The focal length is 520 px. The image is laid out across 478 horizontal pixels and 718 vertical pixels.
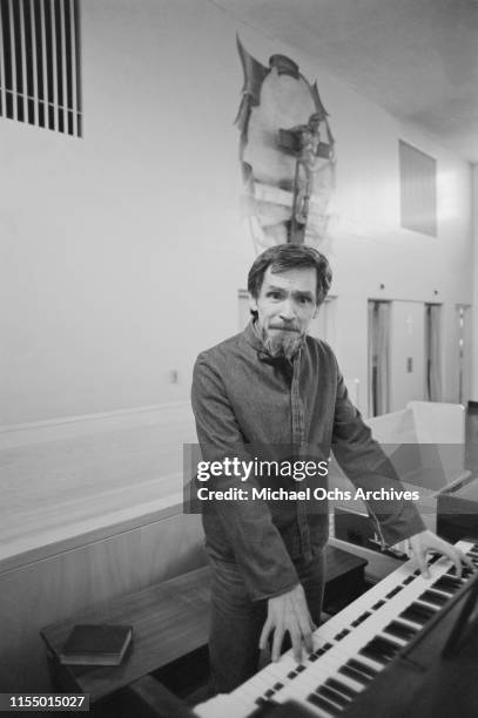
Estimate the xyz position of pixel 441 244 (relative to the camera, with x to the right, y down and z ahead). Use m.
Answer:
(2.74, -1.55, 6.99)

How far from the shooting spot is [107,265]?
10.7 feet

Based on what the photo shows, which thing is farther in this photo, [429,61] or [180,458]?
[429,61]

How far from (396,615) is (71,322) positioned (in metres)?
2.55

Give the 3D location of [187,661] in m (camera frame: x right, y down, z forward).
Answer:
(-0.15, 0.87, 1.48)

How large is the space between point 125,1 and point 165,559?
3370 mm

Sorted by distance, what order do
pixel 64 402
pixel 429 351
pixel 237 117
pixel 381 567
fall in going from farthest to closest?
1. pixel 429 351
2. pixel 237 117
3. pixel 64 402
4. pixel 381 567

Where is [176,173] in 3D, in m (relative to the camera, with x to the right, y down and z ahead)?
(-0.44, -1.32, 3.66)

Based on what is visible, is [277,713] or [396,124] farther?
[396,124]

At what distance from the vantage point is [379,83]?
5.14 m

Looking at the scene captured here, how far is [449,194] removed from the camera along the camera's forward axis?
7.18 metres

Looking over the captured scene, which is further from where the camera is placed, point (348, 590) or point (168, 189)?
point (168, 189)

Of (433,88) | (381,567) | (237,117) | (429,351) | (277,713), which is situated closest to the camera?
(277,713)

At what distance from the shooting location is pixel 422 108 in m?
5.77

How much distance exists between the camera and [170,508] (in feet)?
5.63

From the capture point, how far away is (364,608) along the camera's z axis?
3.65 ft

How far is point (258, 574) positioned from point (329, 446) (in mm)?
406

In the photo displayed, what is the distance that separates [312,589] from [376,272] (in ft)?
15.7

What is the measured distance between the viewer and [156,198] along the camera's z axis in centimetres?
353

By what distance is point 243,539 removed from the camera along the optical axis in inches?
41.8

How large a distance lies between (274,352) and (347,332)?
13.6 feet

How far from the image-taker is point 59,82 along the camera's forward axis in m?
3.11

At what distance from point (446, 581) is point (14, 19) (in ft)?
11.6
